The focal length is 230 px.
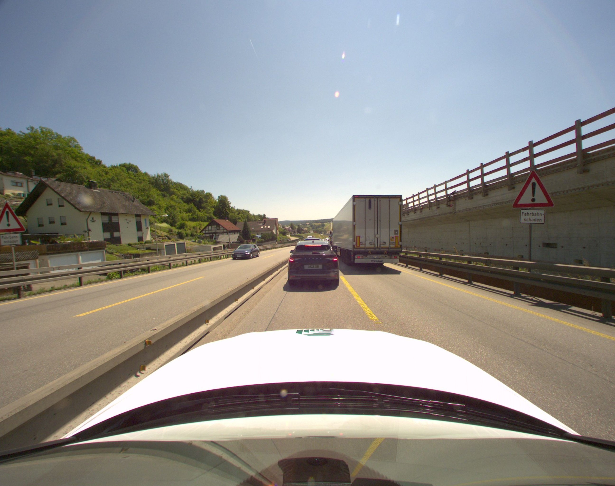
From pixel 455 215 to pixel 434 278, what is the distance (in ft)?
26.3

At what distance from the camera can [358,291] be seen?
23.0 ft

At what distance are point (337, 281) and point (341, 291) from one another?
2.22ft

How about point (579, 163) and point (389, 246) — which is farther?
point (389, 246)

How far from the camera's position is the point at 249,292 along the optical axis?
6.51 meters

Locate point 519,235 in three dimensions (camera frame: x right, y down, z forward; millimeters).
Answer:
(10313, -301, 11433)

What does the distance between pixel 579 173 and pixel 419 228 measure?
14888 millimetres

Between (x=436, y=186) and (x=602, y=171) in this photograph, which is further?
(x=436, y=186)

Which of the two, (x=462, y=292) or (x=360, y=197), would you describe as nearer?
(x=462, y=292)

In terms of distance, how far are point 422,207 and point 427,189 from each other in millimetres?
1838

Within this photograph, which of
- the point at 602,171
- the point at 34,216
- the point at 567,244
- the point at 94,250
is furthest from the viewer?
the point at 34,216

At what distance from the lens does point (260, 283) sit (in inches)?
313

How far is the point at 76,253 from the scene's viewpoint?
2744 cm

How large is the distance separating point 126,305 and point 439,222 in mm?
19510

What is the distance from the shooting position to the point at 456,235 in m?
16.5

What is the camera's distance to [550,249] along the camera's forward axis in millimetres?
9957

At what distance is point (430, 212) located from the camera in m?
18.1

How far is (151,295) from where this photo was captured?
7.19m

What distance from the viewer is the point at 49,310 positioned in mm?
5807

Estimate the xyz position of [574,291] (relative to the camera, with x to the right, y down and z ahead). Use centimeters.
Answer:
(545, 101, 477)

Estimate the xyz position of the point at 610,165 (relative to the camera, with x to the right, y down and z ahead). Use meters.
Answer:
(9.08, -2.27, 7.00)

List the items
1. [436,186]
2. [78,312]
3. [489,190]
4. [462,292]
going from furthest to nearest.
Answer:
[436,186], [489,190], [462,292], [78,312]

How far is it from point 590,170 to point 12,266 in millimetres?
36177
